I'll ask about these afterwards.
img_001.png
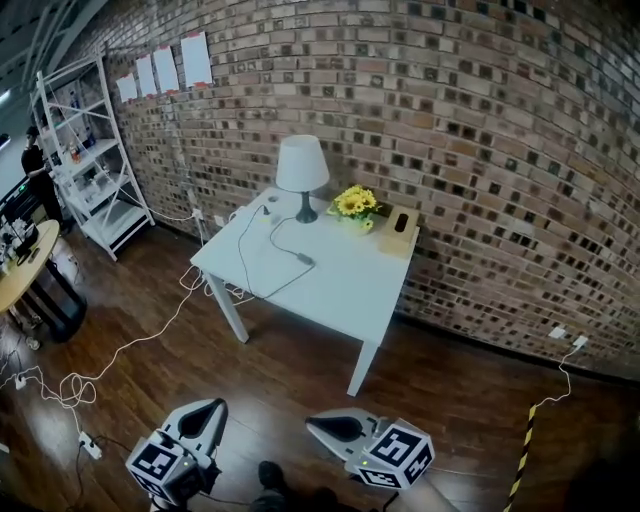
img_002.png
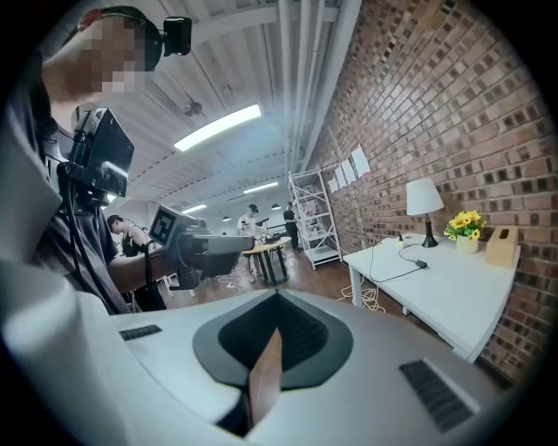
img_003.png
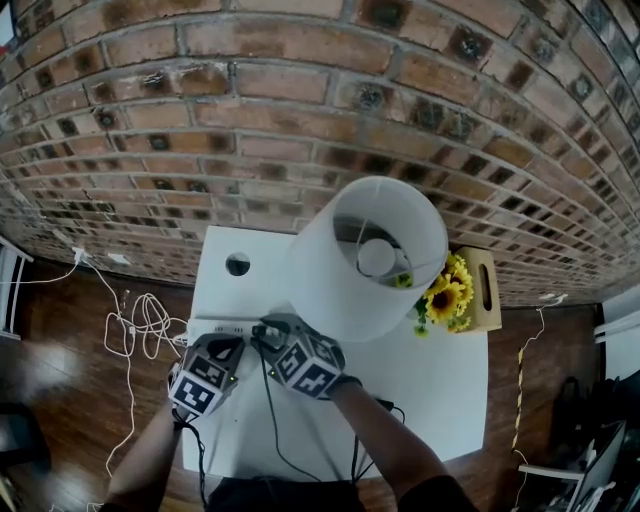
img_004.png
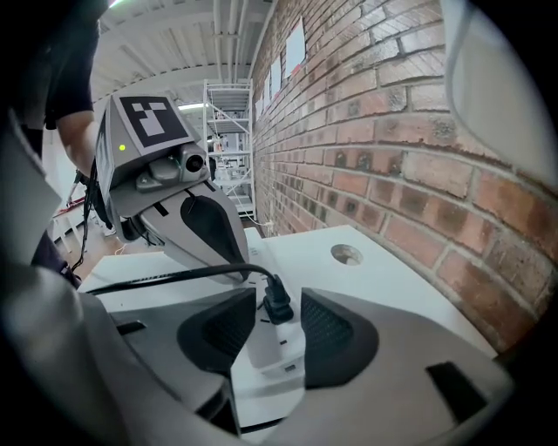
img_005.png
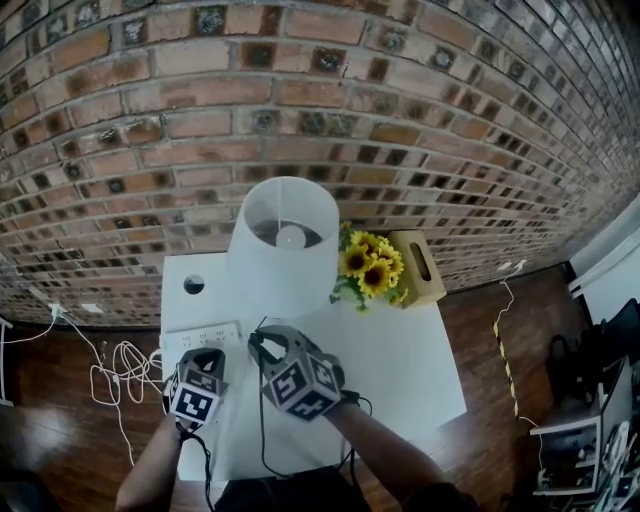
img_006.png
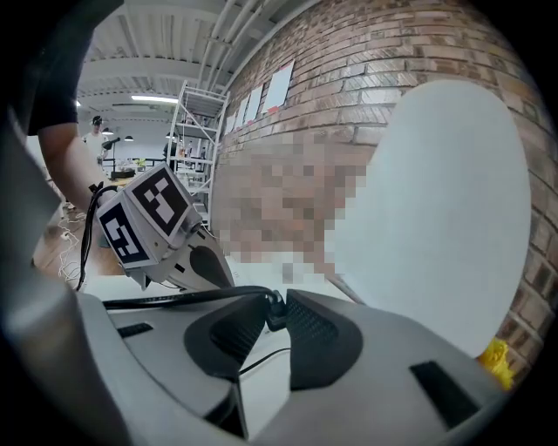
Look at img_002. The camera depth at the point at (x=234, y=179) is 3.69 m.
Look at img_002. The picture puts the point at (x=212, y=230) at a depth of 4.78 m.
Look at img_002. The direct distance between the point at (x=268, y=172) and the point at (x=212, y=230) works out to 3.06 m.
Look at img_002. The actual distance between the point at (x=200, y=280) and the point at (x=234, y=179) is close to 3.91 m.
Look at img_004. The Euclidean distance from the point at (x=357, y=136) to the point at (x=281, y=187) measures 0.58 m.
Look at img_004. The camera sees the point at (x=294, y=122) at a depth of 0.51 m.
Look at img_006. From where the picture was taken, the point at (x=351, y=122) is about 0.28 m away.
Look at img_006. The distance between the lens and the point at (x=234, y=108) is 1.12 m.
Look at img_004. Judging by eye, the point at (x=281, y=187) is 0.80 m from the camera.
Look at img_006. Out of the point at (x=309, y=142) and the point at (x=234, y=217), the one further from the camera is the point at (x=234, y=217).
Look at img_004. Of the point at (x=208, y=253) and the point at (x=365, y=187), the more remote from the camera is the point at (x=365, y=187).
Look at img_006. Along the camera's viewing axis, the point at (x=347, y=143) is 0.30 m out.
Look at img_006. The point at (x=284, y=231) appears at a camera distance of 0.52 m.
